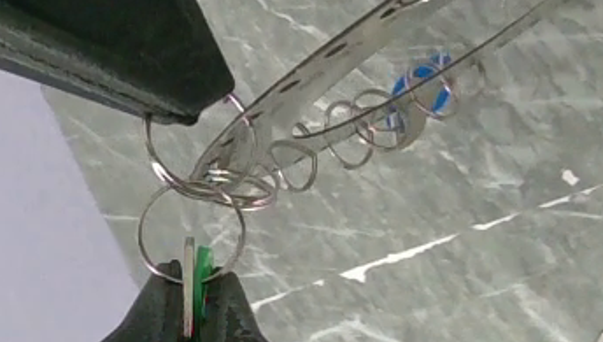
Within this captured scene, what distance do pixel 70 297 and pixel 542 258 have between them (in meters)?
0.438

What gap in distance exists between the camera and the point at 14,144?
0.680 metres

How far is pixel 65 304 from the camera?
2.171 feet

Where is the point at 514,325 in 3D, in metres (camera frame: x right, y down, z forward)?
(0.111, 0.082, 0.407)

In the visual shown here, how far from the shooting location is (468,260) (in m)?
0.414

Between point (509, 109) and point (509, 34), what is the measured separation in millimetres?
36

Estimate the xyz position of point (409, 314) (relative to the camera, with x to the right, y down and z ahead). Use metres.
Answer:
(0.064, 0.087, 0.460)

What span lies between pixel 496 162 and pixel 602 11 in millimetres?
89

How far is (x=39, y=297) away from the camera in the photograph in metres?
0.649

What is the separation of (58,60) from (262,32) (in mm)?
354

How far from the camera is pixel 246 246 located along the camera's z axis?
554mm

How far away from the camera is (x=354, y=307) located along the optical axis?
49.3 centimetres

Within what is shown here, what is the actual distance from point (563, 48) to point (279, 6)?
0.174 meters

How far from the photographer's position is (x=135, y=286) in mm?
705

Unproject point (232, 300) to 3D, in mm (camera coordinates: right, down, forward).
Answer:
(-11, 21, 122)

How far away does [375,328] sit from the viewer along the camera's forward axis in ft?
1.591

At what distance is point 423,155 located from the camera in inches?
16.21
